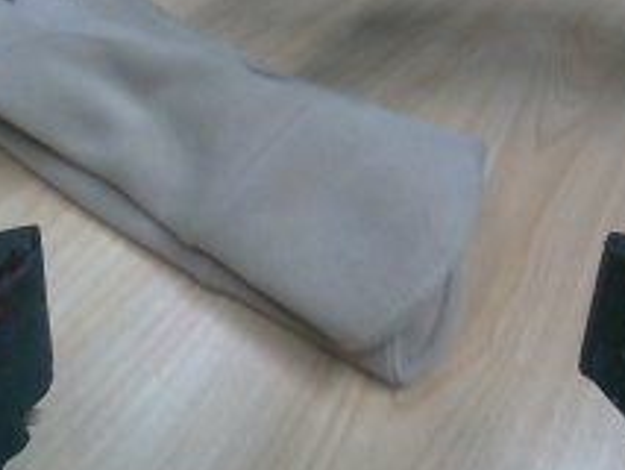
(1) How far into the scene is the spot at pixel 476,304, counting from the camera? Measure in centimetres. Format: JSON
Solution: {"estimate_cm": 18.1}
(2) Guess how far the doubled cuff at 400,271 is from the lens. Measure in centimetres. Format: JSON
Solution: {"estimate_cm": 16.2}
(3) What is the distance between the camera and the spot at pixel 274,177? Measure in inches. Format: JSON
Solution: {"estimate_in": 6.8}
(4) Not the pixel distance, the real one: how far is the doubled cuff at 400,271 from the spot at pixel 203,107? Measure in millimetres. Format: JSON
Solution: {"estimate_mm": 73}
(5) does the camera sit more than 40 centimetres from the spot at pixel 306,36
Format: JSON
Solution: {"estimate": false}
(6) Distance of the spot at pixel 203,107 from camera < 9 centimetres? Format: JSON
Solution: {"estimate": false}
